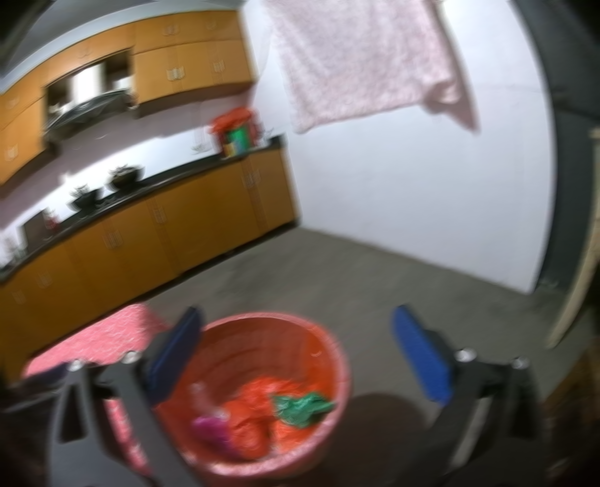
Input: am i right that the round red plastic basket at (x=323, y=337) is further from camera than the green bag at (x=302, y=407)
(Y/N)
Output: Y
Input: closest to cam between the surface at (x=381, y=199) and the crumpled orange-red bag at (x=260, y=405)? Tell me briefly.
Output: Looks like the crumpled orange-red bag at (x=260, y=405).
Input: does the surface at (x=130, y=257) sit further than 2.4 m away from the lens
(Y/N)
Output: N
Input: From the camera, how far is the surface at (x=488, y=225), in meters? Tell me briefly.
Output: Roughly 0.815 m from the viewpoint.
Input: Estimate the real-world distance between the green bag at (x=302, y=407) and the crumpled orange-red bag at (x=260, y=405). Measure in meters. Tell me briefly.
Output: Best guess: 0.128 m.
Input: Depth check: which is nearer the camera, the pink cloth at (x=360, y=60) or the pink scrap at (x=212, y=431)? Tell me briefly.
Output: The pink scrap is closer.
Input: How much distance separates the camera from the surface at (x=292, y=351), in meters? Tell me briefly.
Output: About 0.377 m.
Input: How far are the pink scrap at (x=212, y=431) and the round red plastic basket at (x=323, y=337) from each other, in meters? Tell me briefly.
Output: approx 0.231 m
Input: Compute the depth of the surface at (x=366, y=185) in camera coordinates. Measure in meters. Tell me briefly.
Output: The depth is 1.362 m.
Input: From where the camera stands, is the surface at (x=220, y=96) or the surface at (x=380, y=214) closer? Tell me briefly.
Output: The surface at (x=380, y=214) is closest.
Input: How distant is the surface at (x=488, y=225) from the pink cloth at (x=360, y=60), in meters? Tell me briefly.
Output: Roughly 1.078 m.
